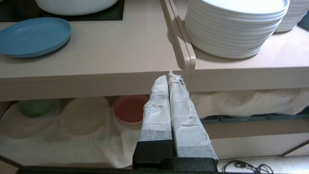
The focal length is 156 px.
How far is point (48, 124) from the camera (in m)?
0.735
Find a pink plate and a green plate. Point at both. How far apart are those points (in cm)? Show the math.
Pink plate: at (130, 108), depth ~ 77.7 cm
Green plate: at (39, 107), depth ~ 77.5 cm
Difference across the image ~ 46.3 cm
Depth difference = 77.7 - 77.5 = 0.2 cm
Straight-line distance = sqrt(difference across the image**2 + depth difference**2) = sqrt(46.3**2 + 0.2**2) = 46.3 cm
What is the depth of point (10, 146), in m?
0.673
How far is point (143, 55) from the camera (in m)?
0.411
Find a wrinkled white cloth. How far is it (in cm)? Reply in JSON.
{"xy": [60, 145], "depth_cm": 69.9}
